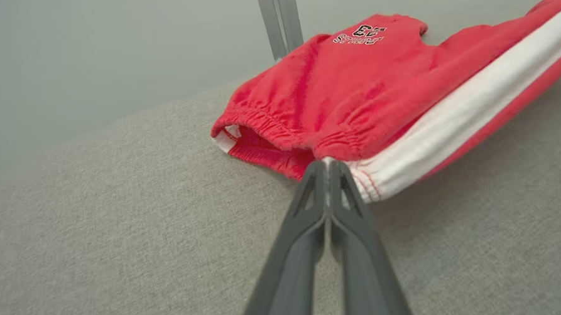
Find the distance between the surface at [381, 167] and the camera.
4.3 inches
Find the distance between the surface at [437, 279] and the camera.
6.4 inches
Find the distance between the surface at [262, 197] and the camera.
9.1 inches
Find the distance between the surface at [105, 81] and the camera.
25.7 inches
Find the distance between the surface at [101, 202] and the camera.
10.8 inches
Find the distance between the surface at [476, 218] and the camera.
7.1 inches
